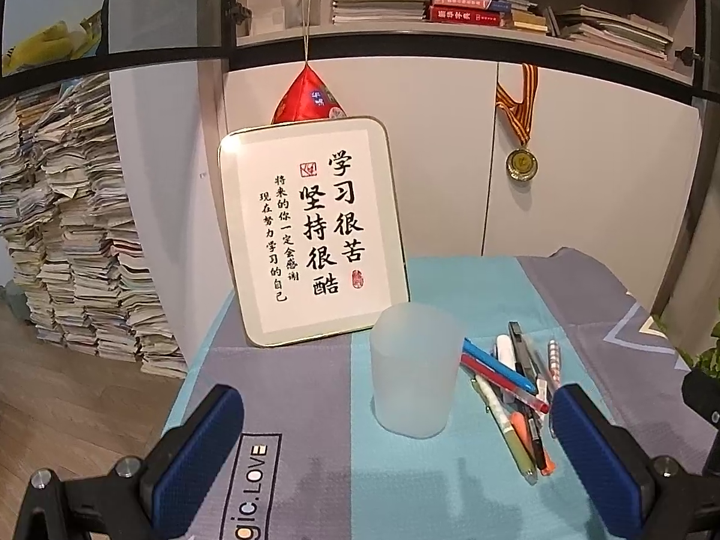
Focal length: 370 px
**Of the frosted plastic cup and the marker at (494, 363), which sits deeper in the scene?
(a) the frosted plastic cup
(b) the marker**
b

